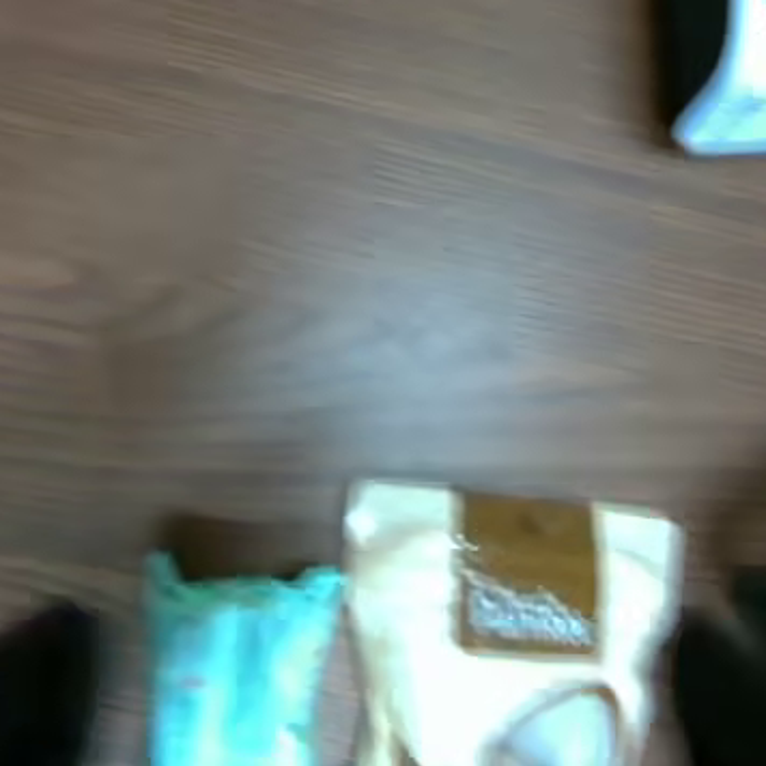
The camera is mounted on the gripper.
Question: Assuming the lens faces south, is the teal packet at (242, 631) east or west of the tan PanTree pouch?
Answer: east

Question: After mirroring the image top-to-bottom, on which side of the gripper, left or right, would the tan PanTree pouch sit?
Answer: right

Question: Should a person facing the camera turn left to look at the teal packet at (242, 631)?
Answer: no

